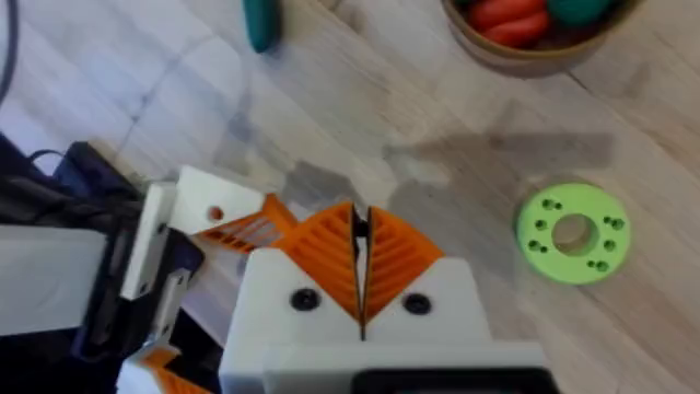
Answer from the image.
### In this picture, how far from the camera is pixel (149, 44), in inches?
16.8 inches

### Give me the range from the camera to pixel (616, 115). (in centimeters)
34.8 centimeters

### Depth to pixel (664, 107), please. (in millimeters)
340 millimeters

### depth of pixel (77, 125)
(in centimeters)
45.8 centimeters

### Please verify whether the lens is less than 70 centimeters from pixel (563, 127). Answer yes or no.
yes

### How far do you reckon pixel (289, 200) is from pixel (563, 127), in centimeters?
27.0 centimeters

